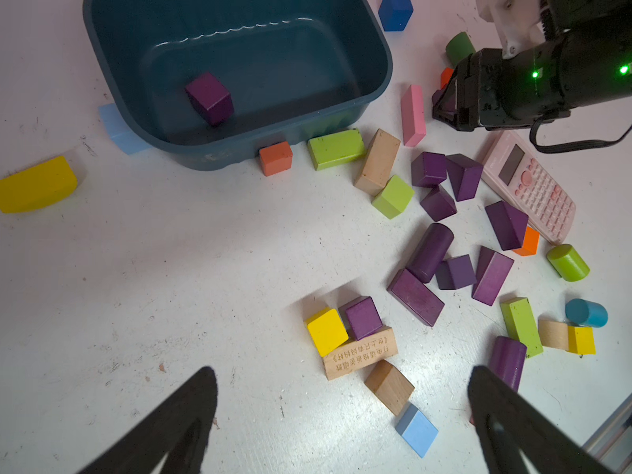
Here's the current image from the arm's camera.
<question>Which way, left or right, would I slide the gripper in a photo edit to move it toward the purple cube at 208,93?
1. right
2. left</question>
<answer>2</answer>
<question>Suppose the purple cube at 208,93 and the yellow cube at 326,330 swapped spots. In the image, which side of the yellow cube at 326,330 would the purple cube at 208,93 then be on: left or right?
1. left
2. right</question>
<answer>2</answer>
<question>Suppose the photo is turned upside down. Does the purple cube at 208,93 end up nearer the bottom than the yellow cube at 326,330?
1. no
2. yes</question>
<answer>2</answer>
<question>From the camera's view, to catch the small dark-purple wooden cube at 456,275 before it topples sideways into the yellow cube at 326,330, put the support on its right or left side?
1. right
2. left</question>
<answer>2</answer>
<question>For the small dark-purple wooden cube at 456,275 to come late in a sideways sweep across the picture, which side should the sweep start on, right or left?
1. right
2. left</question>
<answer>2</answer>
